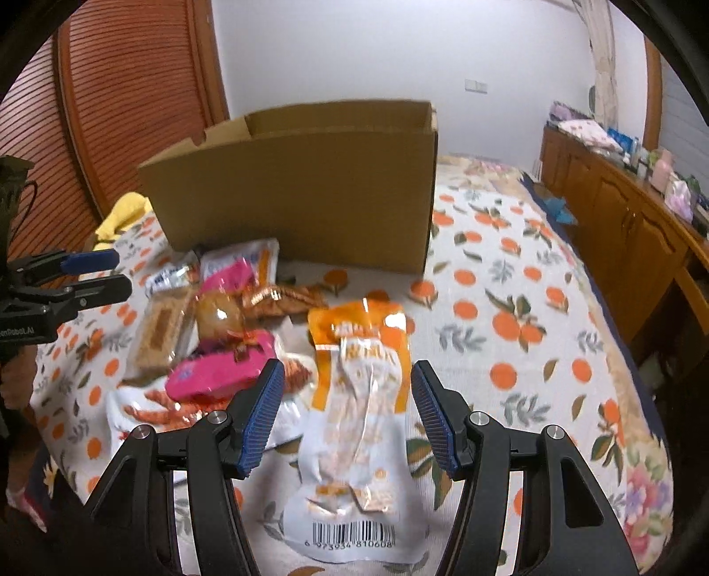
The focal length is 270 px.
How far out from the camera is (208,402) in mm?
136

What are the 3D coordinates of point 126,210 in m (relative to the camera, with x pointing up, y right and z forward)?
(0.226, -0.598, 0.535)

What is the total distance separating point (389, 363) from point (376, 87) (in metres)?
2.03

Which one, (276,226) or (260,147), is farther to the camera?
(276,226)

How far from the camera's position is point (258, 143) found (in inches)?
6.64

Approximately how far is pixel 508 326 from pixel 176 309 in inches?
10.37

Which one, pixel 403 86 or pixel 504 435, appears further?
pixel 403 86

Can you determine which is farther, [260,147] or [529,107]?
[529,107]

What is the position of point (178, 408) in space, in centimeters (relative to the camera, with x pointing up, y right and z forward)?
(-6.9, -10.2, 13.1)

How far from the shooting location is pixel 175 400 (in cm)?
13.3

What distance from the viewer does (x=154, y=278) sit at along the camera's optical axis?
23.9cm

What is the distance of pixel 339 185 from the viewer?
18.3 cm

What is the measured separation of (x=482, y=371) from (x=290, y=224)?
0.18 metres

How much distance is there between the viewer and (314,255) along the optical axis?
24.2cm

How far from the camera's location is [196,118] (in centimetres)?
91.0

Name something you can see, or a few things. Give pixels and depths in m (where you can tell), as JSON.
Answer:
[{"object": "wooden sideboard", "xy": [621, 230]}, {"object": "pink pack", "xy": [221, 372], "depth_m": 0.140}, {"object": "slatted wooden door", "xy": [123, 110]}]

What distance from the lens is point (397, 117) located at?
0.32 m

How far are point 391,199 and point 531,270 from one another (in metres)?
0.16
